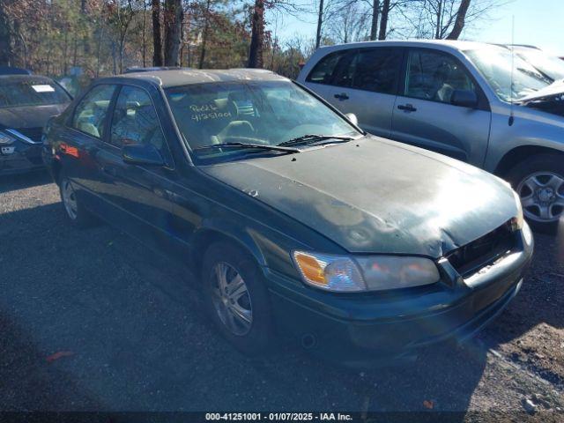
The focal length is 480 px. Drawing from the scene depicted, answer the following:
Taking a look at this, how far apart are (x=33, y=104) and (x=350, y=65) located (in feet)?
16.5

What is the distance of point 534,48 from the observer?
19.7ft

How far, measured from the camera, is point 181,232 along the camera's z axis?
10.5ft

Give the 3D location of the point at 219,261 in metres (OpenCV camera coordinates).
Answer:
(-0.38, 0.30, 2.89)

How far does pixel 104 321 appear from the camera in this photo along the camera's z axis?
3.31 meters

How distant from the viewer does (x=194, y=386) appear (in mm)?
2676

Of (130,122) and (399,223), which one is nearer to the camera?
(399,223)

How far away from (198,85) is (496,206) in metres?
2.32

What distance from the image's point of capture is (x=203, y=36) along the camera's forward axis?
2012 centimetres

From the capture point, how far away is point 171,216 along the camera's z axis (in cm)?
326

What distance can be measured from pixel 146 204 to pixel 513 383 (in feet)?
8.69

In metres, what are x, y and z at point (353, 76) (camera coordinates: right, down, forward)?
(0.93, -1.74, 6.15)

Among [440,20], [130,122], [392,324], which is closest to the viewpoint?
[392,324]

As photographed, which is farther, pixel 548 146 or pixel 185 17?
pixel 185 17

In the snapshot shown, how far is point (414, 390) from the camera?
262 centimetres

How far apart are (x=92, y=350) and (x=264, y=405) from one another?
1.21m

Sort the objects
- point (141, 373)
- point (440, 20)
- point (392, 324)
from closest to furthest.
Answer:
point (392, 324), point (141, 373), point (440, 20)

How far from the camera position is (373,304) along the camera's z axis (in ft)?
7.41

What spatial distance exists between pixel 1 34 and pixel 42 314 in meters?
15.6

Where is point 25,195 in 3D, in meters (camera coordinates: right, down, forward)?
(-3.34, -0.21, 6.20)

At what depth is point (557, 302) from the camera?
3494 millimetres

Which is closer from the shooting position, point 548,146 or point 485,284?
point 485,284

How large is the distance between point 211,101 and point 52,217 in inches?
113
